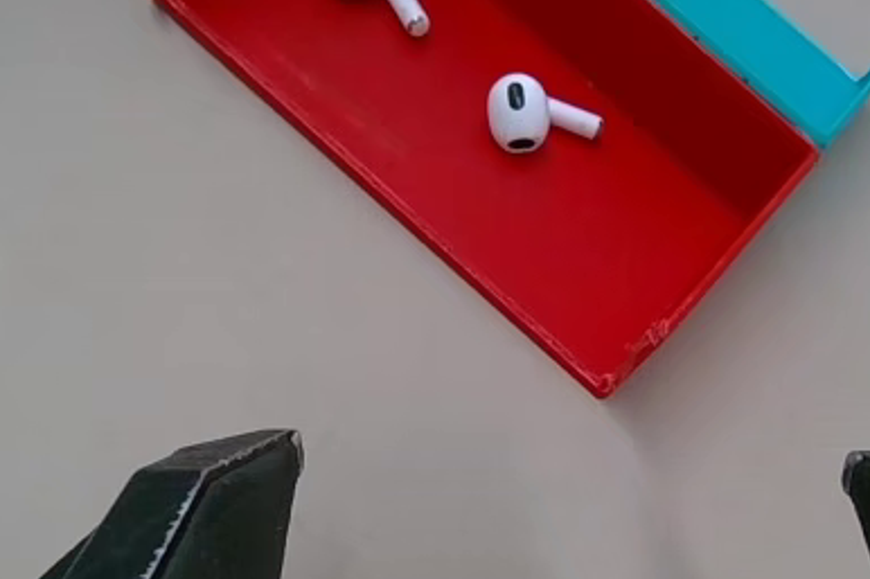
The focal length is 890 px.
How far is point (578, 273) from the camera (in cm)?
21.9
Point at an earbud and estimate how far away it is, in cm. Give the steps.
Position in the image: (521, 116)
Edge pixels: (520, 153), (551, 100)
Apparent size = √((551 - 520)² + (153 - 100)²) = 61 px
Actual size ≈ 1.5 cm
Depth = focal length × actual size / apparent size = 890 × 1.5 / 61 = 21.9 cm
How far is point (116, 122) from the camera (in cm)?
19.8
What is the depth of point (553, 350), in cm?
21.0
